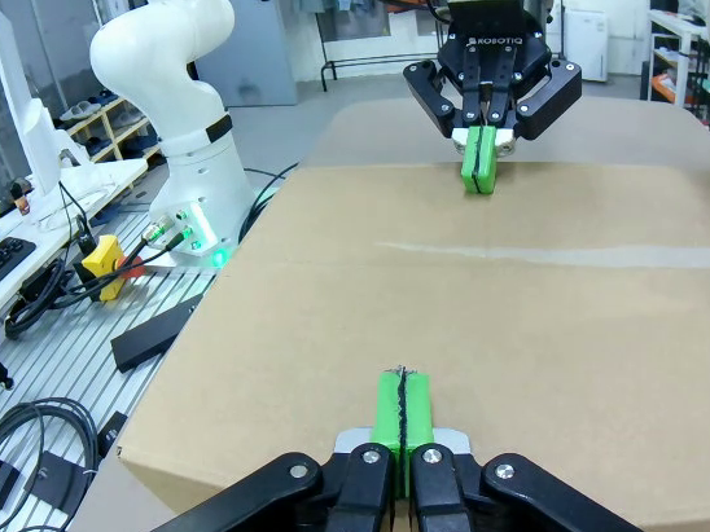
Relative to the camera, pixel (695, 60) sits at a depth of 79.7in.
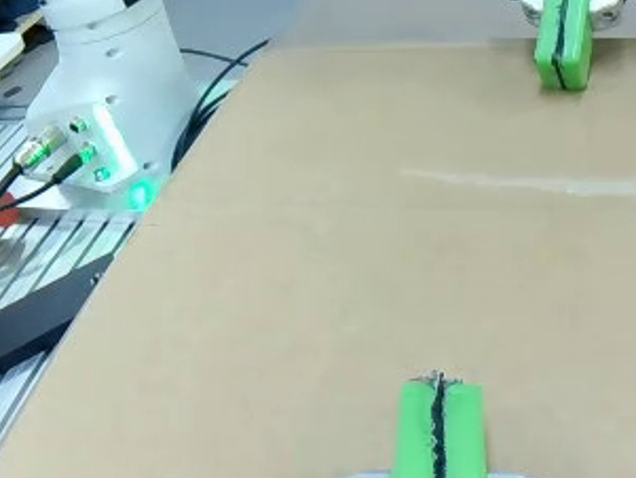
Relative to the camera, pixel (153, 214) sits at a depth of 10.1in.
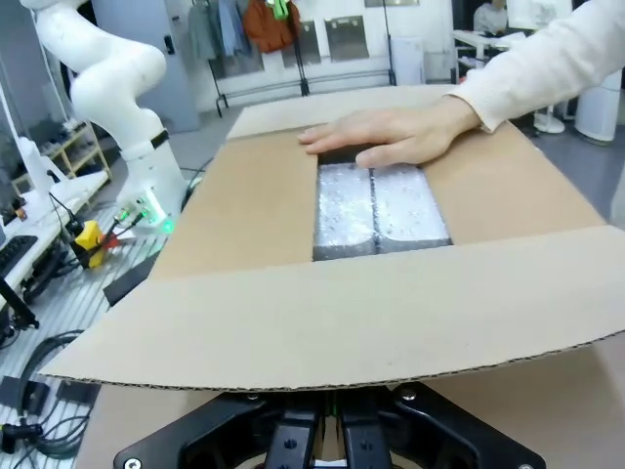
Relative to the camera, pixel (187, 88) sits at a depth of 134.9in.
